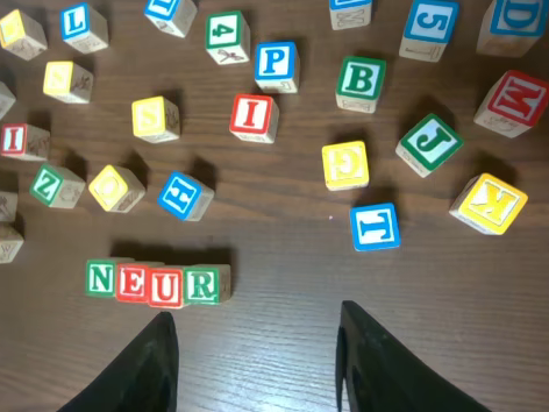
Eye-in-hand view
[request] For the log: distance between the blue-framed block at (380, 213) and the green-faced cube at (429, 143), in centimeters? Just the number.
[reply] 5.7
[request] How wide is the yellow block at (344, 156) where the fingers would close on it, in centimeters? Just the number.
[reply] 3.0
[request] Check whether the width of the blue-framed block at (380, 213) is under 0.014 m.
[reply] no
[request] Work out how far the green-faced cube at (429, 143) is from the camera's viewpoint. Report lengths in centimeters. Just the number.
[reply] 25.5
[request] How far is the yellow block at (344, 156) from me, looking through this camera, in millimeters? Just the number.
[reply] 270
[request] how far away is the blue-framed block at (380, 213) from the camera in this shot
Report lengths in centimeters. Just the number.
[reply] 26.0
